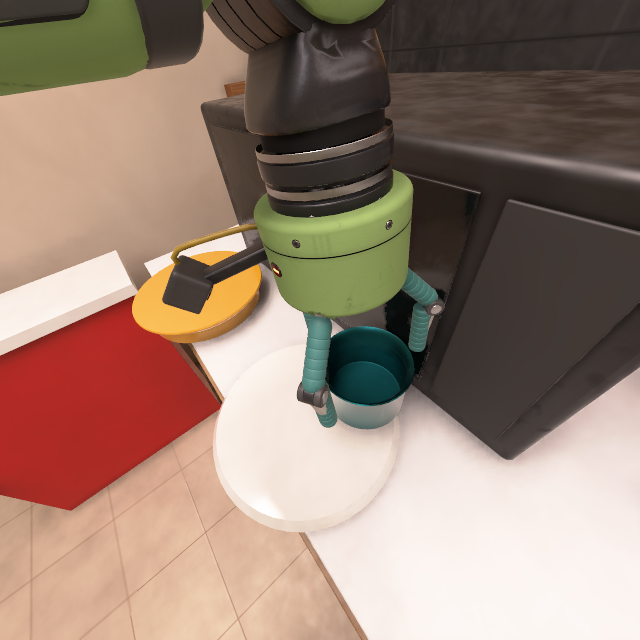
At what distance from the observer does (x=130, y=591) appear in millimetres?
982

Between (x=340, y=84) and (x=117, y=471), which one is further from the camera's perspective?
(x=117, y=471)

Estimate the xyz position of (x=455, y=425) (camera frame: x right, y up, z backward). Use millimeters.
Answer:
(208, -162, -410)

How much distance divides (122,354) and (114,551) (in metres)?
0.818

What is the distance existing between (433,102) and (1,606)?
77.93 inches

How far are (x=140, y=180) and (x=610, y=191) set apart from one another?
1328 millimetres

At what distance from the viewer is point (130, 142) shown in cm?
96.9

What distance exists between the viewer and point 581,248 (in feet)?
0.599

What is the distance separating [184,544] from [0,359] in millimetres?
914

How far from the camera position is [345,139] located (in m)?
0.101

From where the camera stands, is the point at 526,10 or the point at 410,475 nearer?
the point at 410,475

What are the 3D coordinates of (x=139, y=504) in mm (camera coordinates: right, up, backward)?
(-792, -809, -1173)

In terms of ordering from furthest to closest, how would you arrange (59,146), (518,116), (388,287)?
1. (59,146)
2. (518,116)
3. (388,287)

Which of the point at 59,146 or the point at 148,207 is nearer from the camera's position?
the point at 59,146

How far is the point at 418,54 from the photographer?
30.36 inches

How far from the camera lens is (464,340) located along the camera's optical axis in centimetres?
30.6

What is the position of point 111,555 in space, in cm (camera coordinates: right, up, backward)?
(-82.6, -93.3, -106.0)

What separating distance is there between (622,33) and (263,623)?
5.809ft

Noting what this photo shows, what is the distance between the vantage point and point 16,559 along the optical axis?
1.080 meters

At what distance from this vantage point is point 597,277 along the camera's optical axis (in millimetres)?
184

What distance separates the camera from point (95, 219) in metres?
1.021

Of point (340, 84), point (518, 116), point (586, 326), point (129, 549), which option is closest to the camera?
point (340, 84)

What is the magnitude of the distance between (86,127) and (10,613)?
1741 millimetres
